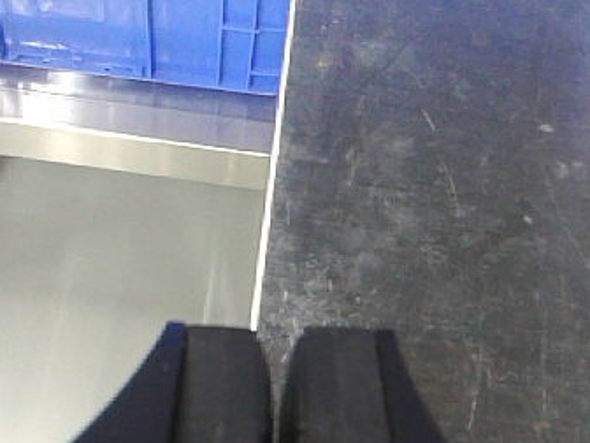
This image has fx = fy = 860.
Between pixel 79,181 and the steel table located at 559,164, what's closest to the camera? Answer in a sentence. Of pixel 79,181 and the steel table located at 559,164, the shallower in depth is the steel table located at 559,164.
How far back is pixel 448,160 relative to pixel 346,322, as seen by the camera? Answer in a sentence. The depth gap between pixel 346,322 and the farther pixel 448,160 is 40 millimetres.
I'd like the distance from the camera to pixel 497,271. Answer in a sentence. Seen from the camera, pixel 497,271 lies at a depth of 281 millimetres.
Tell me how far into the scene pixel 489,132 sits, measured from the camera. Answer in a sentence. Pixel 489,132 is at a depth of 312 millimetres.
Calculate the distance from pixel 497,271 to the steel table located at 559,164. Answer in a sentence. Pixel 497,271 and the steel table located at 559,164 are 52 millimetres apart.
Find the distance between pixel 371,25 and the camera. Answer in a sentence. Measured from the camera, pixel 371,25 is 334 millimetres away.
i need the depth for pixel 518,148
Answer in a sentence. Looking through the camera, pixel 518,148 is about 310 millimetres away.
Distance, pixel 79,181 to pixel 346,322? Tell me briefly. Straight-line distance, pixel 79,181 to pixel 346,322: 1081 millimetres.
